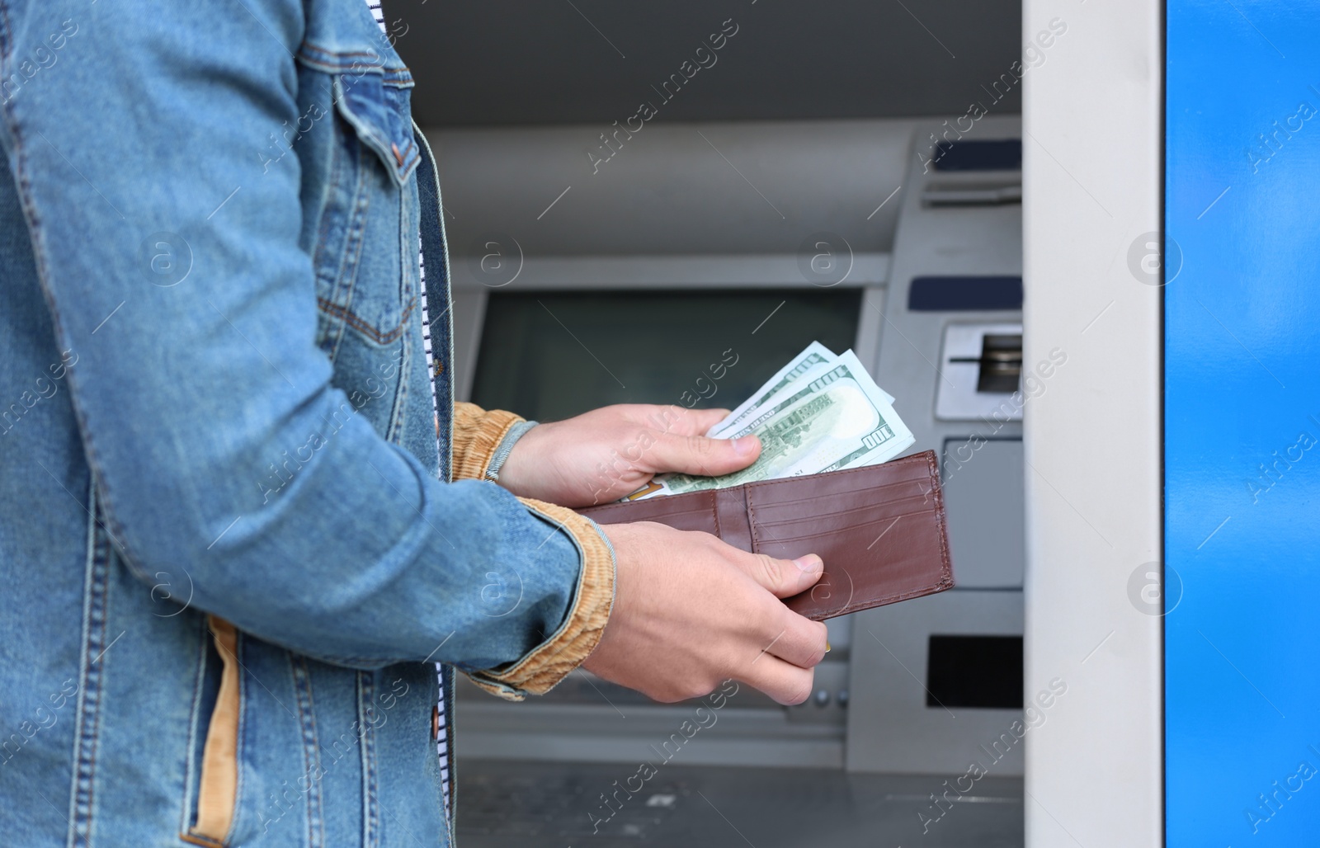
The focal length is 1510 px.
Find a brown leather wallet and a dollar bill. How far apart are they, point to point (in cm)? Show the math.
Brown leather wallet: at (829, 525), depth ≈ 76.8 cm
Dollar bill: at (809, 431), depth ≈ 84.5 cm
Offset in the image plane ≈ 4.7 cm
Depth offset = 84.5 − 76.8 = 7.7 cm
Straight-line distance = √(offset in the image plane² + depth offset²) = √(4.7² + 7.7²) = 9.0 cm
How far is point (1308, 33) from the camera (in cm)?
76.3
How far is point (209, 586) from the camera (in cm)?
57.0
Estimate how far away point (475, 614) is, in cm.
61.6
